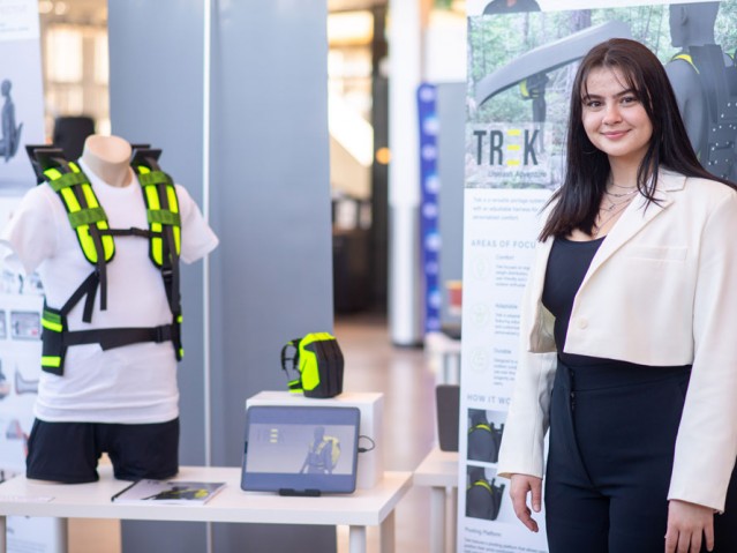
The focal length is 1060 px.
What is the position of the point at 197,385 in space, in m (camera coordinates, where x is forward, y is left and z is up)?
(3.65, 0.59, -0.37)

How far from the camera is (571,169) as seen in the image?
6.80 ft

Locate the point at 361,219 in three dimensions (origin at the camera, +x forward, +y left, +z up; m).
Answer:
(13.19, 0.09, 0.70)

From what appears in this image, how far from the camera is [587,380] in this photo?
1.97 metres

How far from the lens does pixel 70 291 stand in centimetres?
289

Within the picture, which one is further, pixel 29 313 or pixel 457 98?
pixel 457 98

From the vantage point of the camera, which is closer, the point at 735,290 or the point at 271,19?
the point at 735,290

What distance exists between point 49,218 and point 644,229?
1.65 metres

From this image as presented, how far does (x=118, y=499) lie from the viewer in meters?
2.81

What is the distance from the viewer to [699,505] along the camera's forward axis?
71.9 inches

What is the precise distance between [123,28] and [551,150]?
1.61m

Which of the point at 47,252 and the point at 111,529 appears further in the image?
the point at 111,529

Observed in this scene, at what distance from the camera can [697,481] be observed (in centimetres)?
182

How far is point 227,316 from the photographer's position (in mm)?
3605

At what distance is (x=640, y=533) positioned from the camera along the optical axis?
6.18ft

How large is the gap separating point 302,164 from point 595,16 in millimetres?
1160

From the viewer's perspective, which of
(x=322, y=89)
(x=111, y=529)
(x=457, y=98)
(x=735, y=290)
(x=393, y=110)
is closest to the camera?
(x=735, y=290)

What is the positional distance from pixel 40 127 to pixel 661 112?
241 centimetres

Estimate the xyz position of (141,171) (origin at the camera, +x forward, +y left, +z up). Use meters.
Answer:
(3.06, 0.65, 0.30)

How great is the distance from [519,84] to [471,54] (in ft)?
0.54

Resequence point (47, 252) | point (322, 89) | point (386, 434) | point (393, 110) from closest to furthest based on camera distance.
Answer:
point (47, 252) < point (322, 89) < point (386, 434) < point (393, 110)

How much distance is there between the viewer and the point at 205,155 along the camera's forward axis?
3.52 meters

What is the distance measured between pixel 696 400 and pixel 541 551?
126 cm
